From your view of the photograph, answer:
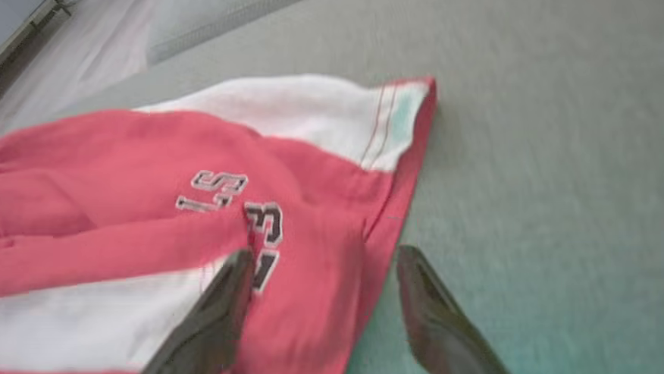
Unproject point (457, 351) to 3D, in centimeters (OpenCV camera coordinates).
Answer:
(2.5, 3.3, 7.2)

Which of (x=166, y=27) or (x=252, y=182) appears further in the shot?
(x=166, y=27)

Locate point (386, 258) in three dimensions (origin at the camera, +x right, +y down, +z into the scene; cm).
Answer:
(2.1, 2.7, 13.9)

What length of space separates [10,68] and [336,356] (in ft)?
10.462

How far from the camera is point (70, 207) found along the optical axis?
190 mm

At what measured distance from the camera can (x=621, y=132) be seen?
142 mm

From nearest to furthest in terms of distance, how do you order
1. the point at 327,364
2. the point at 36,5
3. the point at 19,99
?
1. the point at 327,364
2. the point at 19,99
3. the point at 36,5

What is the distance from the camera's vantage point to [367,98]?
169 mm

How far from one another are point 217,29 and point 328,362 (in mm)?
491

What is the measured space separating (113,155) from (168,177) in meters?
0.056

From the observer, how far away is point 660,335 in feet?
0.323

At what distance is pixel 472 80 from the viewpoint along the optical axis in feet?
0.607

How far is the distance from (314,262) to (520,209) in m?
0.076

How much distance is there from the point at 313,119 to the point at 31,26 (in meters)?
3.436

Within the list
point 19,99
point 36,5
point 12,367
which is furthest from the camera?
point 36,5

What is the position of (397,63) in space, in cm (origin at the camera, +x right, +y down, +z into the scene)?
(3.5, -6.7, 21.3)

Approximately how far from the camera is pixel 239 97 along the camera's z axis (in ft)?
0.656

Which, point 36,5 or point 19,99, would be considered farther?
point 36,5

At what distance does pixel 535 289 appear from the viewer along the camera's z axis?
0.116 m

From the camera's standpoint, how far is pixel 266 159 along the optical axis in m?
0.170

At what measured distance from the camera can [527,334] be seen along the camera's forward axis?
10.9 centimetres

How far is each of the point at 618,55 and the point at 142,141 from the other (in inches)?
9.32
